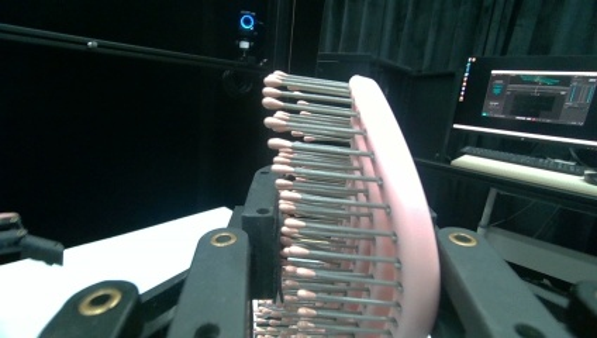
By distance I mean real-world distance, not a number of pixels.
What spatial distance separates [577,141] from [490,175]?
23.16 inches

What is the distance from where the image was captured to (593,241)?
56.12 inches

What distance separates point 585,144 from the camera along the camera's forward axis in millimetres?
1235

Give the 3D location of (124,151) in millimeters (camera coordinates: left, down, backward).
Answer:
(671, -68, -1180)

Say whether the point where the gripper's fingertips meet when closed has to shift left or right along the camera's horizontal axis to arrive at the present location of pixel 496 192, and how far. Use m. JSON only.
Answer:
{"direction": "right", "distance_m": 0.909}

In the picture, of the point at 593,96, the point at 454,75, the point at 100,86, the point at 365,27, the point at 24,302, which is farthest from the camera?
the point at 365,27

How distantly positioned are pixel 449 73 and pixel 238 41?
104.7 centimetres

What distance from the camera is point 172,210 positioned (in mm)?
1403

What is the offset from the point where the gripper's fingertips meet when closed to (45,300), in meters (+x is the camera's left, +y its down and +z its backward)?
(0.327, 0.160, -0.272)

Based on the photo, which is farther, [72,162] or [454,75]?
[454,75]

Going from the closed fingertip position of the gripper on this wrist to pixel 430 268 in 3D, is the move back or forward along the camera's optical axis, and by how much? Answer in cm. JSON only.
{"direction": "back", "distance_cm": 4.9}

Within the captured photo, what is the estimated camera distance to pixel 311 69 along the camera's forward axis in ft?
4.997

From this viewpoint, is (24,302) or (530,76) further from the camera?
(530,76)

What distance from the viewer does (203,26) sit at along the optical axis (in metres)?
1.268

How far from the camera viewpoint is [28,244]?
0.977 feet

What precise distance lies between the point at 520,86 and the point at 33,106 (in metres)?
1.853

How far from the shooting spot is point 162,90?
4.022ft

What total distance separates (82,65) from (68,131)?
0.744ft

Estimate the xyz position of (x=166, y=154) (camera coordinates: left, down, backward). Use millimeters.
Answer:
(563, -63, -1314)

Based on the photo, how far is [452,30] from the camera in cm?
182.8

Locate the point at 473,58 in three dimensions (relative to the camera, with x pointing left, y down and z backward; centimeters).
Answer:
(-82.6, -51.9, -142.8)

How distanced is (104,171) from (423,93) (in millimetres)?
1644

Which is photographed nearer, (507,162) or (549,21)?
(507,162)

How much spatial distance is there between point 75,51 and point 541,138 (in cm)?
182.3

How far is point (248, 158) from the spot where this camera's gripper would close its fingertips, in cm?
154.8

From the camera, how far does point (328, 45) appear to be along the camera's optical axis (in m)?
2.249

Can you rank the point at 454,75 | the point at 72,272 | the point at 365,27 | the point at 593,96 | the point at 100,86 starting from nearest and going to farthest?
the point at 72,272 → the point at 100,86 → the point at 593,96 → the point at 454,75 → the point at 365,27
